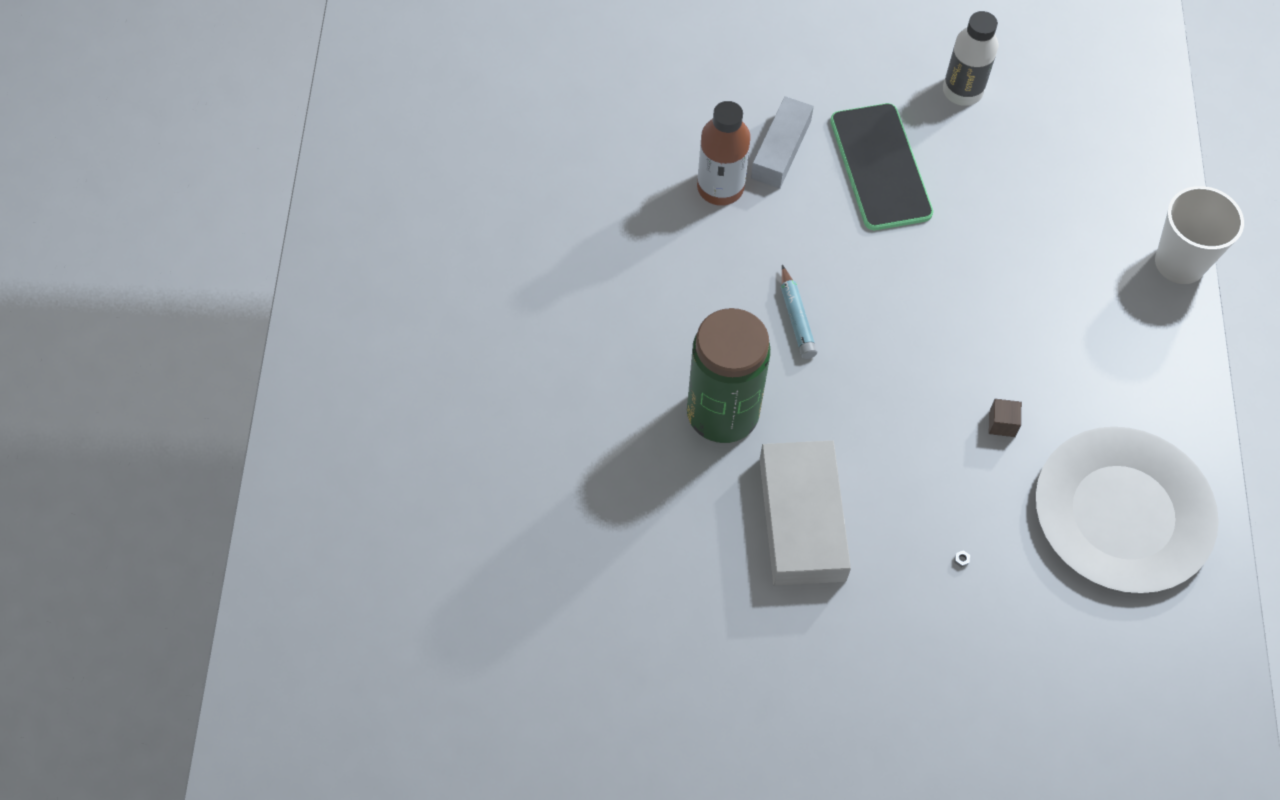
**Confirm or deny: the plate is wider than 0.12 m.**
Yes

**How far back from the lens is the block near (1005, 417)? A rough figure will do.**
1.6 m

